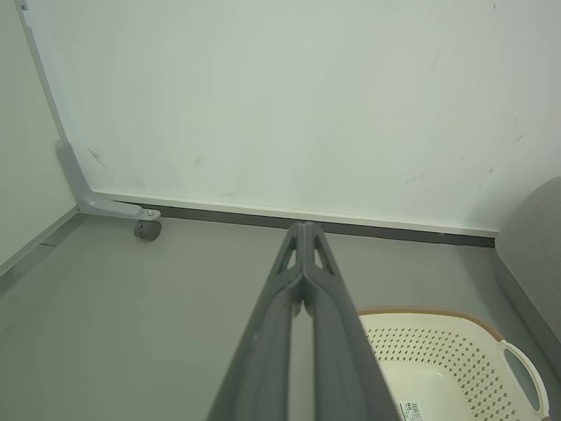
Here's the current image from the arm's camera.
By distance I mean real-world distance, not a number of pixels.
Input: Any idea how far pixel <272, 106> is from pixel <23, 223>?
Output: 60.0 cm
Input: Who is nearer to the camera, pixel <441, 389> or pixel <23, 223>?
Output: pixel <441, 389>
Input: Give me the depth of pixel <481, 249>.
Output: 82.9 cm
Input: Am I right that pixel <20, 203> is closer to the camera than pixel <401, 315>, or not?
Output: no
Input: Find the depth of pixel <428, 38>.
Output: 55.4 cm
